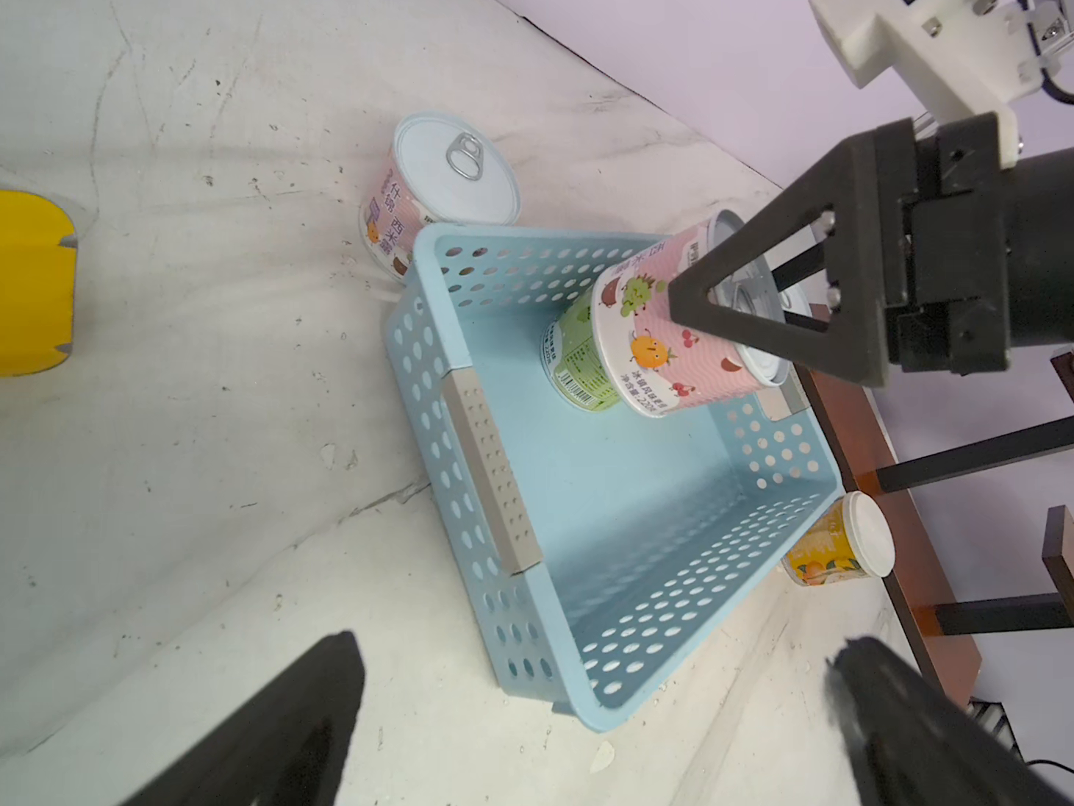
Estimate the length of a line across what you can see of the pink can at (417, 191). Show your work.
Physical size ≈ 8.8 cm
Opposite edges: (361, 220), (498, 150)
Size in the image = √((498 - 361)² + (220 - 150)²) = 154 px
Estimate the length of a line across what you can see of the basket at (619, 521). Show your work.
Physical size ≈ 20.9 cm
Opposite edges: (412, 269), (719, 622)
Size in the image = √((719 - 412)² + (622 - 269)²) = 468 px
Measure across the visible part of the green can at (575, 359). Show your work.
Physical size ≈ 6.6 cm
Opposite edges: (564, 313), (589, 411)
Size in the image = √((589 - 564)² + (411 - 313)²) = 101 px
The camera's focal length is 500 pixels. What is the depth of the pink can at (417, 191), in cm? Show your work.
Distance from the camera = focal length · physical size / size in the image = 500 · 8.8 / 154 = 28.6 cm
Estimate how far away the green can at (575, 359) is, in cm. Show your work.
Distance from the camera = focal length · physical size / size in the image = 500 · 6.6 / 101 = 32.7 cm
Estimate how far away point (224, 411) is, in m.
0.216
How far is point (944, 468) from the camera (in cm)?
56.7
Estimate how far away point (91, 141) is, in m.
0.220
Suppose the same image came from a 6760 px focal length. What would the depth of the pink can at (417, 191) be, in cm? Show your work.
Distance from the camera = focal length · physical size / size in the image = 6760 · 8.8 / 154 = 386.3 cm
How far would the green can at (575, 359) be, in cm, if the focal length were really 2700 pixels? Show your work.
Distance from the camera = focal length · physical size / size in the image = 2700 · 6.6 / 101 = 176.4 cm
